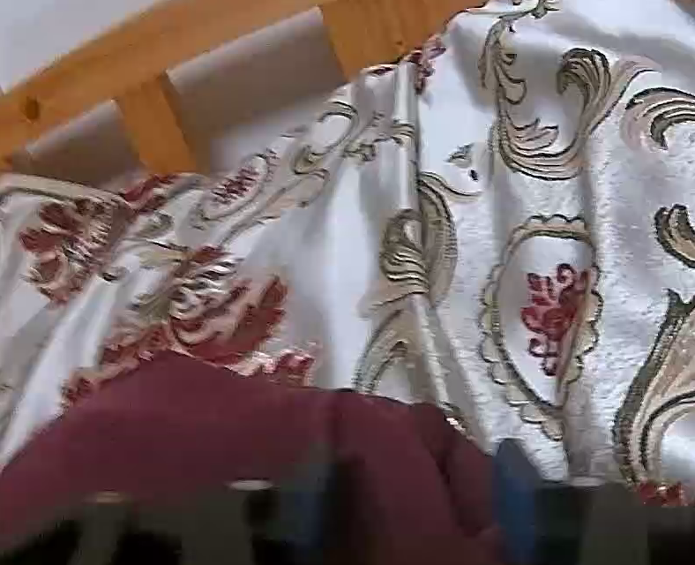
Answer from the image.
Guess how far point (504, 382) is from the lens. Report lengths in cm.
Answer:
The camera is 20.1 cm from point (504, 382).
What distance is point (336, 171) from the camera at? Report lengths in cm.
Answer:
That's 33.9 cm.
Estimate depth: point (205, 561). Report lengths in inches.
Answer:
Depth: 2.9 in.
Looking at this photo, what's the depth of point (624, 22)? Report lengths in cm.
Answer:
Looks like 21.9 cm.
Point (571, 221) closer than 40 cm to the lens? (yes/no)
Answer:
yes
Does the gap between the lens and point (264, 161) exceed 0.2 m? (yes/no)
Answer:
yes
